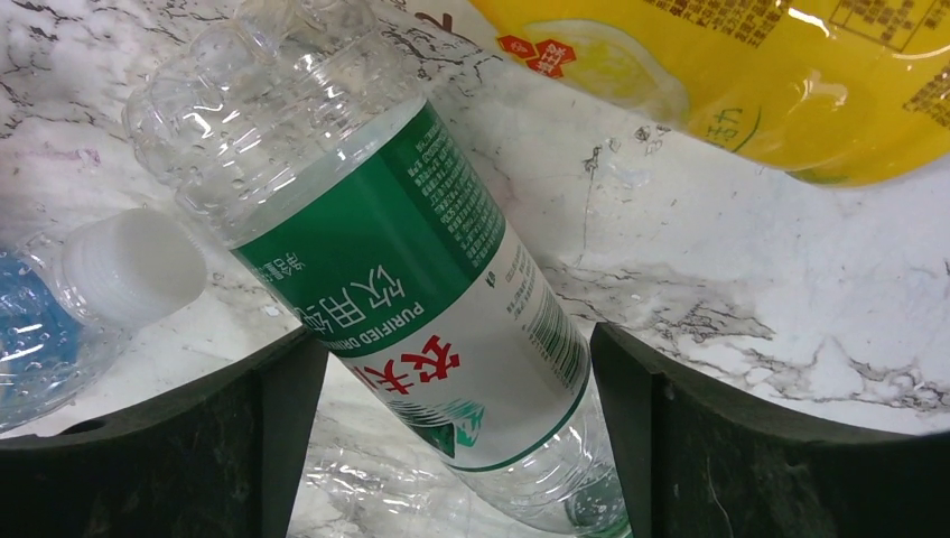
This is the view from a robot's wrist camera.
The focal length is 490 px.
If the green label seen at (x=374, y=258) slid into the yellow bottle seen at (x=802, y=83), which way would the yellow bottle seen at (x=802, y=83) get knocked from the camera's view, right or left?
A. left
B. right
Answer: B
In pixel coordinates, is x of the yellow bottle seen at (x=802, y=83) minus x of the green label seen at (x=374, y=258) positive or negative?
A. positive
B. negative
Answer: A
